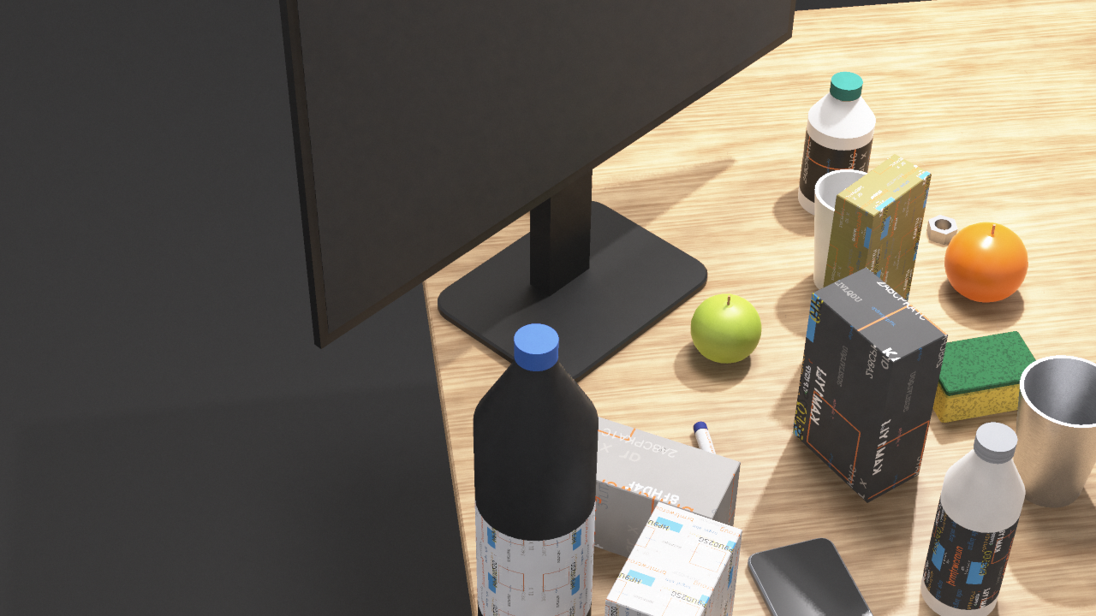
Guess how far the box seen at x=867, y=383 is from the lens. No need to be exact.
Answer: 1.5 m
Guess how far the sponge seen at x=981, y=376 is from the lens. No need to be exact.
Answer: 1.6 m
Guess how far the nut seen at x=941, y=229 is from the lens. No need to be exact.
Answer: 1.8 m
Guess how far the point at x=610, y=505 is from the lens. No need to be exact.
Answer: 1.5 m
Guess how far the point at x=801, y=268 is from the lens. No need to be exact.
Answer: 1.8 m
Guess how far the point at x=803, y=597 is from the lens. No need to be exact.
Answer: 1.5 m
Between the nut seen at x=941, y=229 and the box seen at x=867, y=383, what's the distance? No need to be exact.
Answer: 0.4 m
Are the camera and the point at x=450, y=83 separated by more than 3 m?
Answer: no
